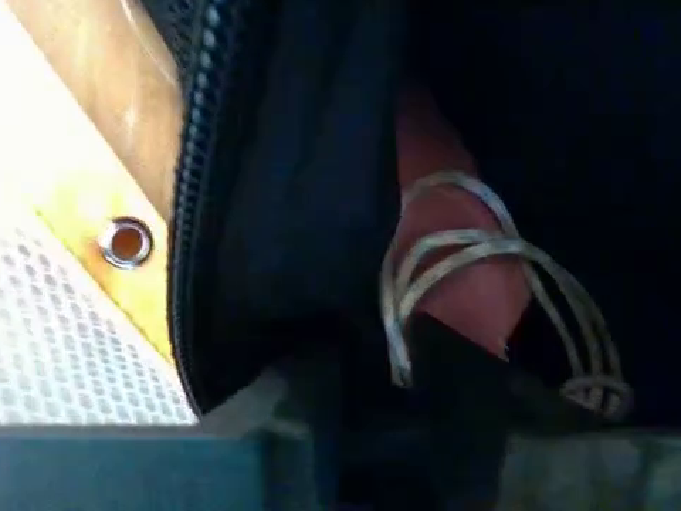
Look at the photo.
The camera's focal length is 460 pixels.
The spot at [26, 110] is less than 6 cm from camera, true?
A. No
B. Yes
A
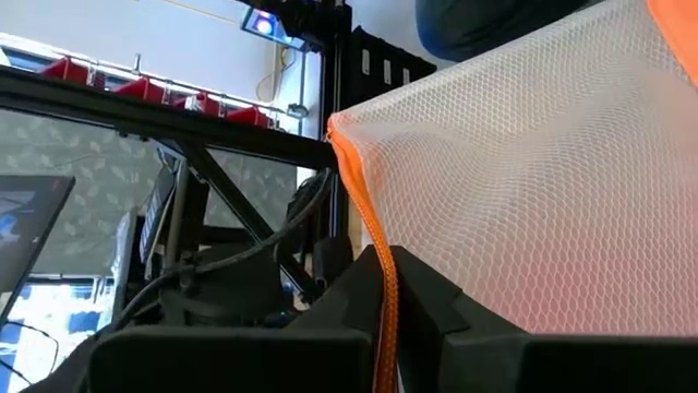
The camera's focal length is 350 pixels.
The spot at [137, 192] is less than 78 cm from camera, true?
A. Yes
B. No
B
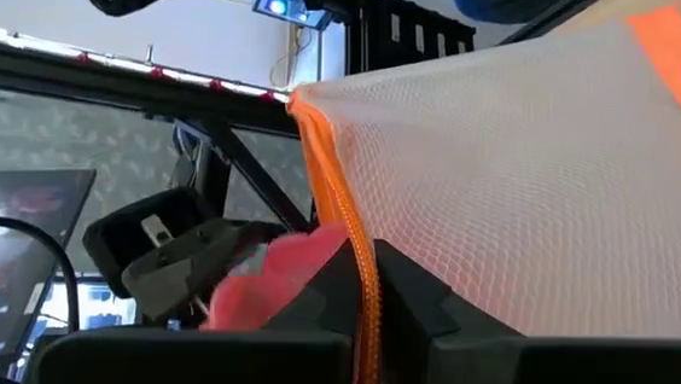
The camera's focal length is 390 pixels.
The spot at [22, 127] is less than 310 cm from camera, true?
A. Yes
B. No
A
